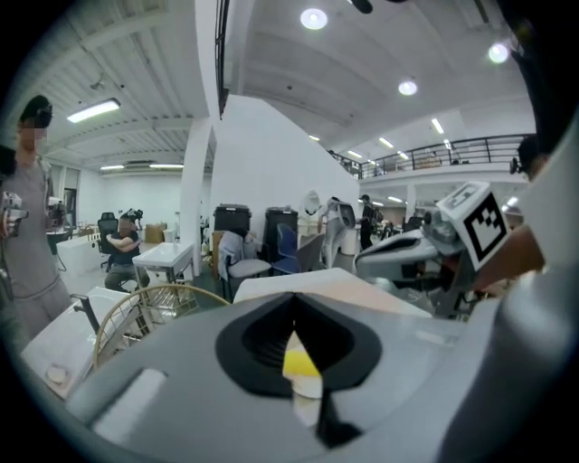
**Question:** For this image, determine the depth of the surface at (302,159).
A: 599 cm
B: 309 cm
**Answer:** B

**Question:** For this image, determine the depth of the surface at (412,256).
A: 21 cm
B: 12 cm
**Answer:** B

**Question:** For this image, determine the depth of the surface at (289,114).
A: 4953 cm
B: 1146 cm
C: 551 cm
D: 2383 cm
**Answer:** C

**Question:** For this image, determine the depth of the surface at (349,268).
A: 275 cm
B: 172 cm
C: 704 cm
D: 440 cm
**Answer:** A

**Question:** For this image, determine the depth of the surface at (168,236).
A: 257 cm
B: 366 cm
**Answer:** B

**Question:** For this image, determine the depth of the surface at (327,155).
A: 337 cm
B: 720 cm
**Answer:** A

